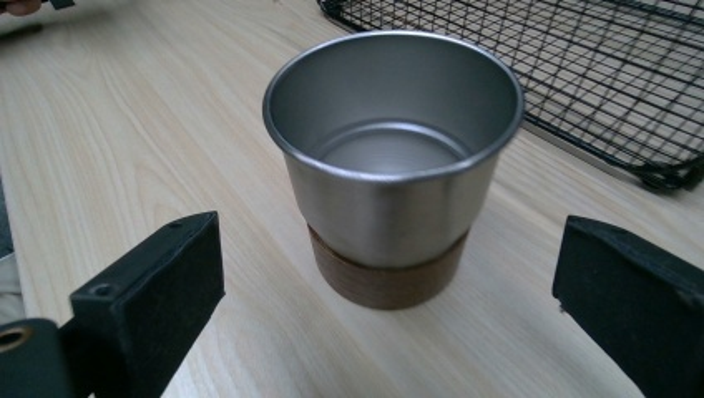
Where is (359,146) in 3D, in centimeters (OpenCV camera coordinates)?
(0.3, -2.2, 15.4)

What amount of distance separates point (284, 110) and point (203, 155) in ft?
0.40

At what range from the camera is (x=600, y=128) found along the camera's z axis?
215 mm

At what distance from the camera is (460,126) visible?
14.3 centimetres

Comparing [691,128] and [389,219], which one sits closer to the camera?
[389,219]

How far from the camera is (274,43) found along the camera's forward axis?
0.32 m

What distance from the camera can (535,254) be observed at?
0.17 metres

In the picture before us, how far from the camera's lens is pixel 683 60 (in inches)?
10.16

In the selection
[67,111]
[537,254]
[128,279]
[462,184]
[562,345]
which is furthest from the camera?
[67,111]

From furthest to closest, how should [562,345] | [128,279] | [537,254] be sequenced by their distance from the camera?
[537,254]
[562,345]
[128,279]

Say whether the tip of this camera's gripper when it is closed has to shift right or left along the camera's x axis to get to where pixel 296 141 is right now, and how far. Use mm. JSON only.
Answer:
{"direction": "left", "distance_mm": 29}

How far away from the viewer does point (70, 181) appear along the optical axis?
0.708 feet

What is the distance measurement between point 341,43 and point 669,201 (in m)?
0.18

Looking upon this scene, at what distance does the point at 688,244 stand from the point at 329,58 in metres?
0.18

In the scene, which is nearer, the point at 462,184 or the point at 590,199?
the point at 462,184

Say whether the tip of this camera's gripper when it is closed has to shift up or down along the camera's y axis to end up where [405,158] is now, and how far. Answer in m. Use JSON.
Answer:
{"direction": "up", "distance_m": 0.023}

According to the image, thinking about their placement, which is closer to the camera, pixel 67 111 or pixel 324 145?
pixel 324 145

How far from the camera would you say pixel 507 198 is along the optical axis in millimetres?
188

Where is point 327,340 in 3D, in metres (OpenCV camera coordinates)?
(-0.010, 0.058, 0.146)

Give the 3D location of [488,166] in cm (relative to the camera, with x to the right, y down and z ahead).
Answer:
(3.7, -0.9, 9.6)

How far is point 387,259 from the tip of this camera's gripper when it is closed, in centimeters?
1.8

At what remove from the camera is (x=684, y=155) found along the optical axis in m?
0.20

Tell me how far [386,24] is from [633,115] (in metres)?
0.20

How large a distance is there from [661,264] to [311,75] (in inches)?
4.58

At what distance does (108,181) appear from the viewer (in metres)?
0.21

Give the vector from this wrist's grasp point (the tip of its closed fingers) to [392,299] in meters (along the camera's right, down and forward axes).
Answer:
(0.008, 0.034, 0.032)

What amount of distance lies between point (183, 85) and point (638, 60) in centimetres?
34.1
